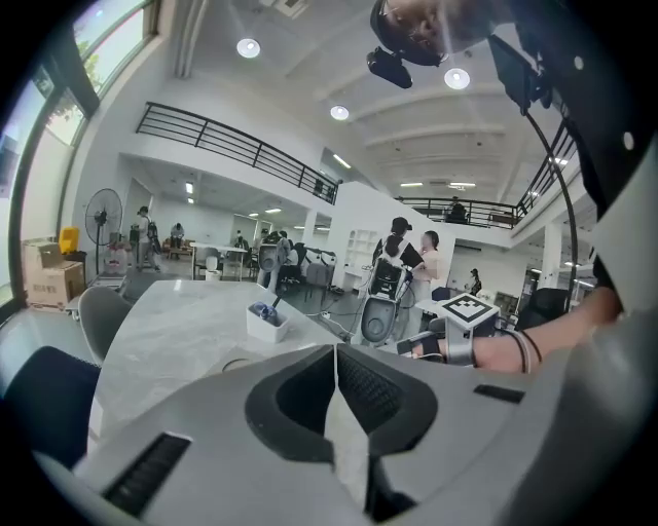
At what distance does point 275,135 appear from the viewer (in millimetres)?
3495

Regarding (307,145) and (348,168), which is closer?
(307,145)

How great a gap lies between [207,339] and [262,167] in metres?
4.57

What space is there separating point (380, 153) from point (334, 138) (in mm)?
2306

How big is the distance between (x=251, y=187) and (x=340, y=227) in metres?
2.87

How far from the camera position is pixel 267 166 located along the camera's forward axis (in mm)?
3670

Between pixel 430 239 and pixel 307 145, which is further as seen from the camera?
pixel 307 145

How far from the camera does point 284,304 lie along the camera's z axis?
2.469 ft

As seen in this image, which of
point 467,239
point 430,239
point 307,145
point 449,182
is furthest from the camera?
point 449,182

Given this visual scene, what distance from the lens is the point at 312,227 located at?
4885 mm

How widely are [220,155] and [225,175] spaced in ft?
1.63

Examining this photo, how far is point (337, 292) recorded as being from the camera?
4.06 meters

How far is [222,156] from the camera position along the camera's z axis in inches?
105.99

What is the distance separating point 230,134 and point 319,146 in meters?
2.86

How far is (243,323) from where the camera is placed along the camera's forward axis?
49.4 centimetres

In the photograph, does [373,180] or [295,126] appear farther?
[373,180]

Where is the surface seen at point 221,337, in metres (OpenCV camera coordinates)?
(-0.329, 0.220, 0.383)

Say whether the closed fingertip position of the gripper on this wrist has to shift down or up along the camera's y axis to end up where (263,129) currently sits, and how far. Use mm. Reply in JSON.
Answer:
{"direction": "up", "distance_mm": 3756}

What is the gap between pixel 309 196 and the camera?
4629 mm

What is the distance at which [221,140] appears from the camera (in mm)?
2560

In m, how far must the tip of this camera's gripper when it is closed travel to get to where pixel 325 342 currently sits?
0.44

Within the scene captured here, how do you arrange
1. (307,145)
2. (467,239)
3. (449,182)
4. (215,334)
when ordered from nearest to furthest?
(215,334), (467,239), (307,145), (449,182)

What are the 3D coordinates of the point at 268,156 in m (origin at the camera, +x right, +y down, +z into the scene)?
(-1.719, -3.007, 3.607)

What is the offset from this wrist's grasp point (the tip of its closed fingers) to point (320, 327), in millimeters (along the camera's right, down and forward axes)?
(-51, 202, 492)

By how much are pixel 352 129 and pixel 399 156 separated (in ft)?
7.57

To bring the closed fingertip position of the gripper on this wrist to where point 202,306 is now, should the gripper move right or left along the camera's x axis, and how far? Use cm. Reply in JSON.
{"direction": "left", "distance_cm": 53.4}

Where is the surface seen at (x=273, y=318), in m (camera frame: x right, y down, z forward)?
(-0.179, 0.172, 0.456)
